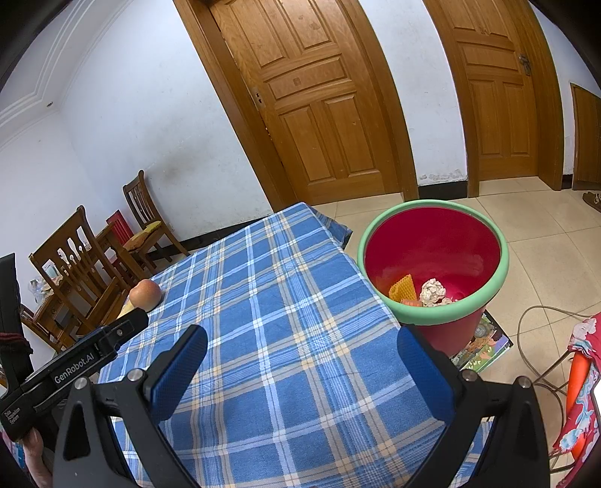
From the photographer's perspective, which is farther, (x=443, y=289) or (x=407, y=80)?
(x=407, y=80)

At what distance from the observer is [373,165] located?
1423mm

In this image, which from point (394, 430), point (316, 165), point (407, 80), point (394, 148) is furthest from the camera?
point (316, 165)

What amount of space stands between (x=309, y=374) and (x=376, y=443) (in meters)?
0.10

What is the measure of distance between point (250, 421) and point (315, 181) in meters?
1.62

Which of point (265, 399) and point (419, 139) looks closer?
point (265, 399)

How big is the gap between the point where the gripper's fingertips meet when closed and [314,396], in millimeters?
111

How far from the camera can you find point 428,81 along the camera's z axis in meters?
0.79

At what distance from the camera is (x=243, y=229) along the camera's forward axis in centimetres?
53.9

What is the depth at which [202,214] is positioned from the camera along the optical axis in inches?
68.78

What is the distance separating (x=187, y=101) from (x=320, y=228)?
143.9cm

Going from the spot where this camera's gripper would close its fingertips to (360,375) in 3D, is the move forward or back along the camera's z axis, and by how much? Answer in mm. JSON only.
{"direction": "forward", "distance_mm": 62}

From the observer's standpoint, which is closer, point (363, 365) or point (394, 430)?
point (394, 430)

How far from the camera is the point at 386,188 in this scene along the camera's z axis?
59.37 inches

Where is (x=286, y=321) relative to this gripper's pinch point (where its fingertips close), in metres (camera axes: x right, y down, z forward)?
(-0.019, 0.039, 0.149)

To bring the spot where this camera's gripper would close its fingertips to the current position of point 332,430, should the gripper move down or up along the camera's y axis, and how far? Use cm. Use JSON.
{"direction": "down", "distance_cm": 11.0}

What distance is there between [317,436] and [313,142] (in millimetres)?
1590

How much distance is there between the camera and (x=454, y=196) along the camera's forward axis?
1191mm

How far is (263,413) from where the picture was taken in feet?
0.63

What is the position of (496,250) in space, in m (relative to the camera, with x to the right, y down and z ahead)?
(0.294, -0.015, 0.254)

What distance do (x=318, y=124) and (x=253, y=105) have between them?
0.47 meters

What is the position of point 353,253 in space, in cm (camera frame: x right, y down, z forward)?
(27.5, -3.9, 119.2)

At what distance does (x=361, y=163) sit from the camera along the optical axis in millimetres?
1439

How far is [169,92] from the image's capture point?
42.01 inches

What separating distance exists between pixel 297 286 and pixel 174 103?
1613 mm

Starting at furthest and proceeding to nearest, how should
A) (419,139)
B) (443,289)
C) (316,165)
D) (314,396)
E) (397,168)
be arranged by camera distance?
1. (316,165)
2. (397,168)
3. (419,139)
4. (443,289)
5. (314,396)

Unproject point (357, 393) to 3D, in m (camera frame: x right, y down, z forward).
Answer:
(0.051, 0.120, 0.178)
